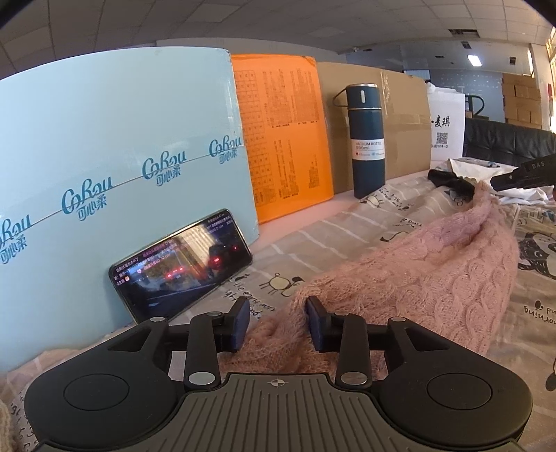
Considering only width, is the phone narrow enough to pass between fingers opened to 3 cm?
No.
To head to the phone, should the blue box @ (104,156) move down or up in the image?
Down.
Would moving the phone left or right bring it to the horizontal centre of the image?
Right.
